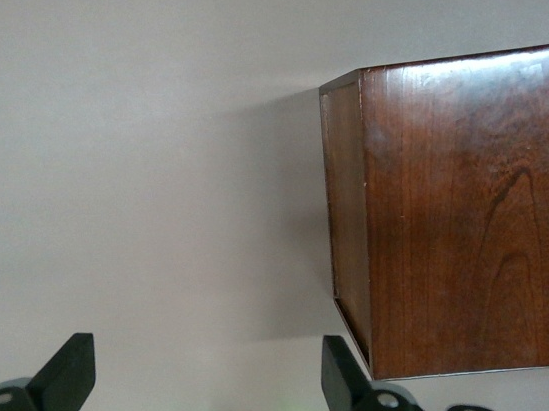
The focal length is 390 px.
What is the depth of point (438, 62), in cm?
36.8
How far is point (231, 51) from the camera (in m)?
0.57
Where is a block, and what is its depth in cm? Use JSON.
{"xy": [436, 144], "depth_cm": 38.2}
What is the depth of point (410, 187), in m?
0.39
